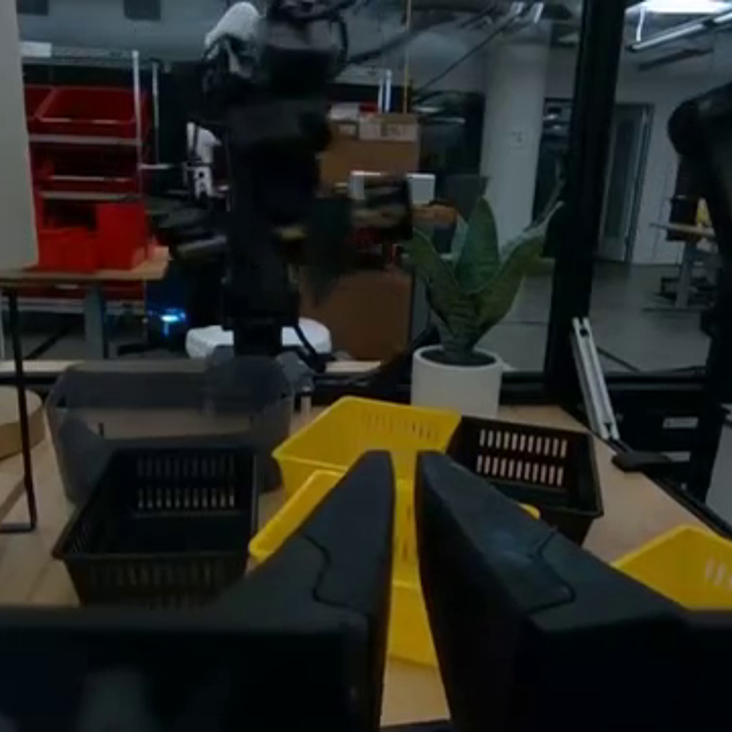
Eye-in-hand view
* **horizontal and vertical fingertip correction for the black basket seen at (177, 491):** 0.148 meters left, 0.206 meters down
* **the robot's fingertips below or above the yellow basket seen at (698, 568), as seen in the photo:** above
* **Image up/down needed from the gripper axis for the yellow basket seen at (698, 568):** down
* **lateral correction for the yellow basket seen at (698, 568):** right
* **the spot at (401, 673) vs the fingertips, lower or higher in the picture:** lower
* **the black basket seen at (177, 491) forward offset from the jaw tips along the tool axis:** 0.352 meters
